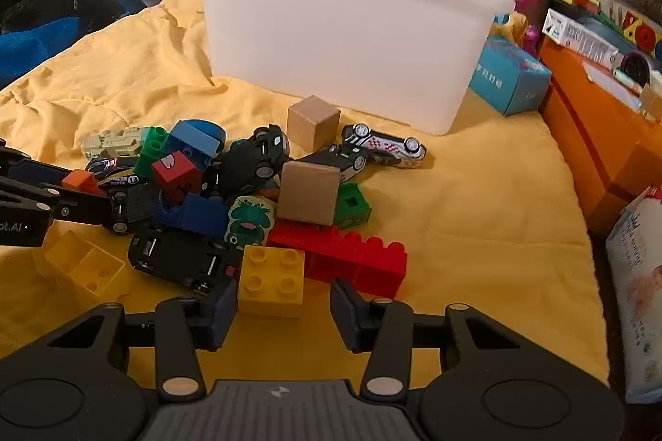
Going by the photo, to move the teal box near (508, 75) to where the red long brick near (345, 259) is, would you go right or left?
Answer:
left
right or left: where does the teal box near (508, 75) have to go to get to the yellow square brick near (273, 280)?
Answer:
left
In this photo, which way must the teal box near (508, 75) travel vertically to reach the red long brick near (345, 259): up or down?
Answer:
down
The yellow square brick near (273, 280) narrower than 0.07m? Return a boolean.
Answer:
true
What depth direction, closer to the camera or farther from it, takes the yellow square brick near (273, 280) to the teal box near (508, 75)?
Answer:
farther
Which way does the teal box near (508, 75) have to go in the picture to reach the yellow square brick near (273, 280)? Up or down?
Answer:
down
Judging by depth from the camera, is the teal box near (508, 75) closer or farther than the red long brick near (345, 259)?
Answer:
farther
